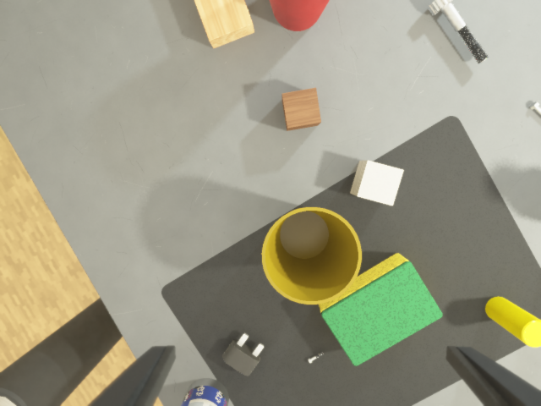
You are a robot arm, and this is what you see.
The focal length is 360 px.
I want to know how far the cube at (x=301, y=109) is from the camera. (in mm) About 367 mm from the camera.
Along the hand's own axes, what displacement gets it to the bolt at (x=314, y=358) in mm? 38 mm right, 192 mm down and 303 mm forward to get there.
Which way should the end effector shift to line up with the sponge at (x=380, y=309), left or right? Pretty sure it's right.
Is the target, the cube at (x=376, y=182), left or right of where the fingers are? It's right for the cube at (x=376, y=182).
